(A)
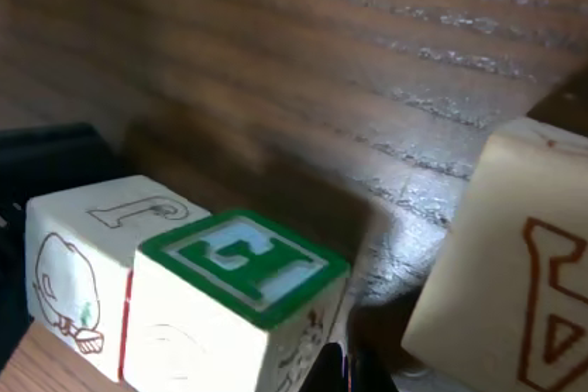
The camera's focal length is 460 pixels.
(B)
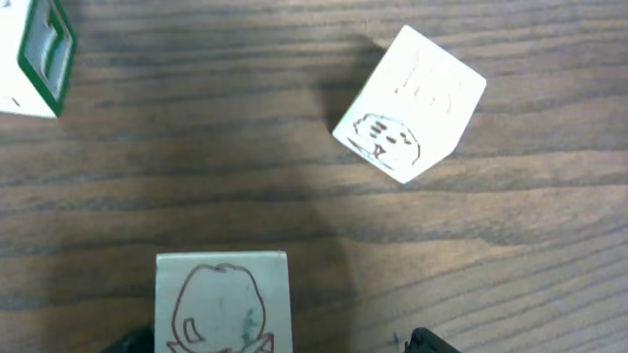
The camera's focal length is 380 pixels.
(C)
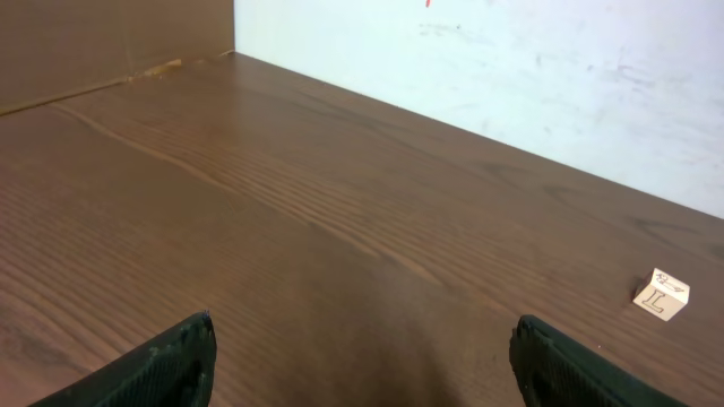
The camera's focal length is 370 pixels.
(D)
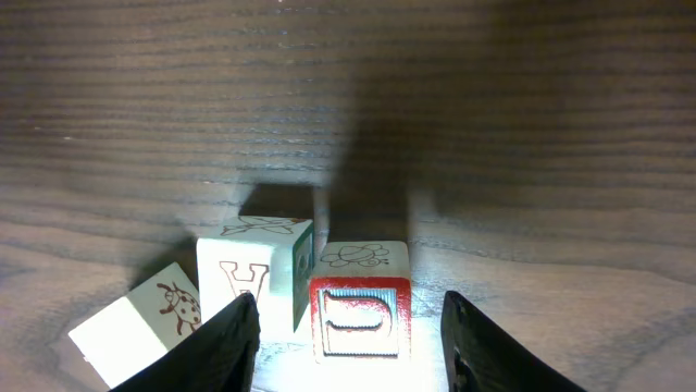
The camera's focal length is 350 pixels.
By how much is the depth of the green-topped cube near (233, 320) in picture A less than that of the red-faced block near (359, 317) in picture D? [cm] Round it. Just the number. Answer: 3
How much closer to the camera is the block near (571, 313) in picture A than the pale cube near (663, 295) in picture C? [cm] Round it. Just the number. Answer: 28
